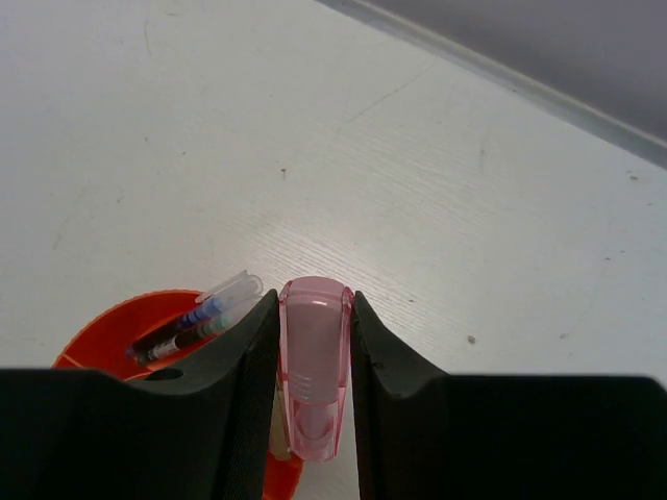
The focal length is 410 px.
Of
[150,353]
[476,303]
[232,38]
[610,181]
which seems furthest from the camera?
[232,38]

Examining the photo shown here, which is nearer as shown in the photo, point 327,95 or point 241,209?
point 241,209

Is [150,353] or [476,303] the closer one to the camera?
[150,353]

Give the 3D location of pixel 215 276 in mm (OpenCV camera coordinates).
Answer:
(-95, 16, 328)

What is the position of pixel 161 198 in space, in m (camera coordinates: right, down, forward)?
(-0.145, -0.049, 0.342)

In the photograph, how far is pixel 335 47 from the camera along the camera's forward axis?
0.376 m

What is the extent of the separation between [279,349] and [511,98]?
1.102 ft

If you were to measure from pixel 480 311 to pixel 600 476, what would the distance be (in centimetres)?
31.3

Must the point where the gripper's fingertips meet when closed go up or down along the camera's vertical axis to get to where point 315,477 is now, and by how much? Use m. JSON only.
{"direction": "down", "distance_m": 0.146}

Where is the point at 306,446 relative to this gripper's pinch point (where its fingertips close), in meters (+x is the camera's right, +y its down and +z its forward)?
(-0.005, 0.065, 0.026)

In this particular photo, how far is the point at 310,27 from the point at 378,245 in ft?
0.718

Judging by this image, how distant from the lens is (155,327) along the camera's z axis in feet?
0.824

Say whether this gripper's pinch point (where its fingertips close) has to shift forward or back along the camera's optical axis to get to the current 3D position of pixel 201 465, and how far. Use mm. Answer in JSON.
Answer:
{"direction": "back", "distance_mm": 89}

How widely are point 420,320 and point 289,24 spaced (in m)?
0.296

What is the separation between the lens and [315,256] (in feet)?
1.092

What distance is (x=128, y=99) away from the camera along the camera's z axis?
1.186 ft

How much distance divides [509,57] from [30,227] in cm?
44.5

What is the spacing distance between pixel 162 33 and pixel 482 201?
33.0 centimetres

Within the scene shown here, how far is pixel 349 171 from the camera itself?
13.76 inches

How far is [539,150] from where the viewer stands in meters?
0.356

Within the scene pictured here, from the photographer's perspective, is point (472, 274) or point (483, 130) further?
point (483, 130)

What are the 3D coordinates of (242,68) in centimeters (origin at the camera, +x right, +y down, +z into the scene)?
(-8.4, -17.1, 37.0)

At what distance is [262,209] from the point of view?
1.119ft

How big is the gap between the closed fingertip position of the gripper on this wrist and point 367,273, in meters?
0.184

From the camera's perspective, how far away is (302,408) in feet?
0.525

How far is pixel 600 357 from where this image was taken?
1.043 ft

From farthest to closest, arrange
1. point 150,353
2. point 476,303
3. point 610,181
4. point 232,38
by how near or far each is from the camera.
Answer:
point 232,38 > point 610,181 > point 476,303 > point 150,353
